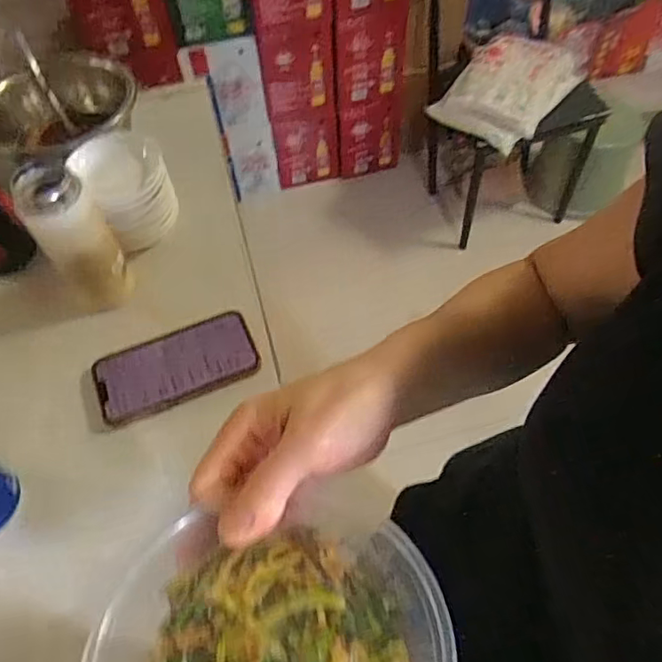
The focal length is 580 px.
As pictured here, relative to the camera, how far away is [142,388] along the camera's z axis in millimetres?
514

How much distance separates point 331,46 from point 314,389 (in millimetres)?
1522

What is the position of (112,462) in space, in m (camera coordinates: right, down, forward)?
(-0.187, 0.113, 0.493)

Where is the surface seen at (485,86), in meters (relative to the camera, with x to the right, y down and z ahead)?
(0.380, -0.599, 1.410)

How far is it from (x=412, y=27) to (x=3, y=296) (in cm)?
142.5

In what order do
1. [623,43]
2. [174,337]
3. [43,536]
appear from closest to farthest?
1. [43,536]
2. [174,337]
3. [623,43]

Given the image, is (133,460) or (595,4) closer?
(133,460)

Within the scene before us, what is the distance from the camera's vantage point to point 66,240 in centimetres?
50.0

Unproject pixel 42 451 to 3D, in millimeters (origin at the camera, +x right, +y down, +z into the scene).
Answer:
(-253, 105, 504)

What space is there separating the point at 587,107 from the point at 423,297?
63.6 centimetres

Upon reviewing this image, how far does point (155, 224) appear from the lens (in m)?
0.588

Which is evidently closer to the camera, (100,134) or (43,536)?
(43,536)

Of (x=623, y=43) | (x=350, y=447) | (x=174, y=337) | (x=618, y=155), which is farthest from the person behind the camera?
(x=623, y=43)

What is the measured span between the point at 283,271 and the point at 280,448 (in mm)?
1385

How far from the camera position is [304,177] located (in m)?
1.871

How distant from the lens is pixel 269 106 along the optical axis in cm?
166.2

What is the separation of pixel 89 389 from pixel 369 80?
4.594ft

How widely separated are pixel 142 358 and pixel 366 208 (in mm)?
1391

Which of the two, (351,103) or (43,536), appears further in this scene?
(351,103)

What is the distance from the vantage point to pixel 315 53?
5.187 feet

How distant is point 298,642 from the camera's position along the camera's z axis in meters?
0.230

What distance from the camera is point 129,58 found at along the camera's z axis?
4.662ft

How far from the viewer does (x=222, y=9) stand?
4.533ft
